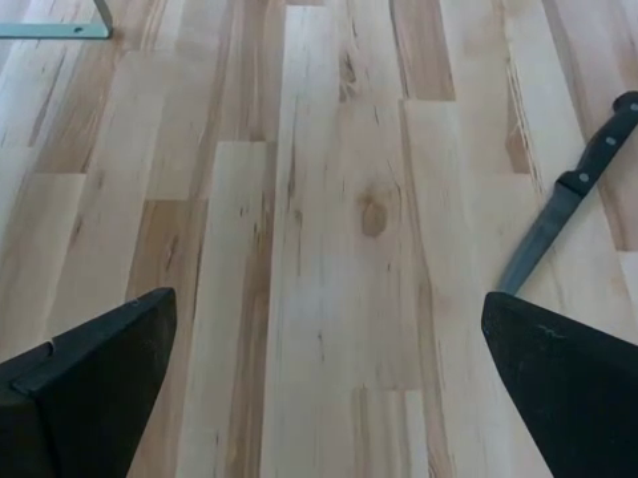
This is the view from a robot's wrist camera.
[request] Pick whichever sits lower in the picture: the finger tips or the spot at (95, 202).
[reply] The finger tips.
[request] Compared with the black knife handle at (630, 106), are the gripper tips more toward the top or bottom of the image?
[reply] Bottom.
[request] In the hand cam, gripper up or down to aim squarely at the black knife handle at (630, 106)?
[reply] Up.
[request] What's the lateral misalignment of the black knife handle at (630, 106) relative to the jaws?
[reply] 23.5 centimetres to the right.
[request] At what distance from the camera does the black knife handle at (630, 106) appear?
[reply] 31.0 centimetres.
